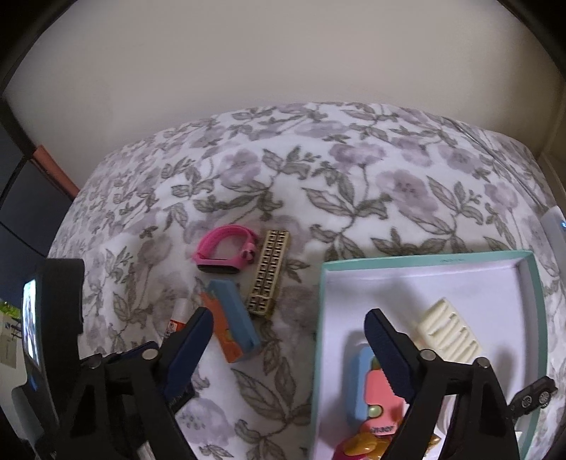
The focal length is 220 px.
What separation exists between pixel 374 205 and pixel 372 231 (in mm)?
31

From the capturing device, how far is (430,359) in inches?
2.43

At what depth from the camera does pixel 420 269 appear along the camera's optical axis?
0.512 ft

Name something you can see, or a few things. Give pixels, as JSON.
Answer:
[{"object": "green box", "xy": [531, 294]}]

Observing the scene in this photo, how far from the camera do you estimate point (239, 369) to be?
162 millimetres

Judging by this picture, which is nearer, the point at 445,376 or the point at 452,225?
the point at 445,376

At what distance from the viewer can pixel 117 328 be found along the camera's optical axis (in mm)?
204

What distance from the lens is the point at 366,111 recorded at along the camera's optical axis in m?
0.284

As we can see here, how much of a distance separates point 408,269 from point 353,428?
0.130 meters

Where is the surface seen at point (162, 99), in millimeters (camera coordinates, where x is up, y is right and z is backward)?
(360, -300, -367)

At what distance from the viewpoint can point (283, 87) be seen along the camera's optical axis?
12.49 inches

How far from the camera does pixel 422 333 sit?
0.106m

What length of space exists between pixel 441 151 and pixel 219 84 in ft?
1.357

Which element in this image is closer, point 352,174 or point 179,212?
point 352,174

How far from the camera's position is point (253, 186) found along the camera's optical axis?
0.252m

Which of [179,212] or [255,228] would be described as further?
[179,212]

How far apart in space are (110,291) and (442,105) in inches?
24.40

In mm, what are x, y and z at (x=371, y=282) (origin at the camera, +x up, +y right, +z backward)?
(-28, 71, -170)
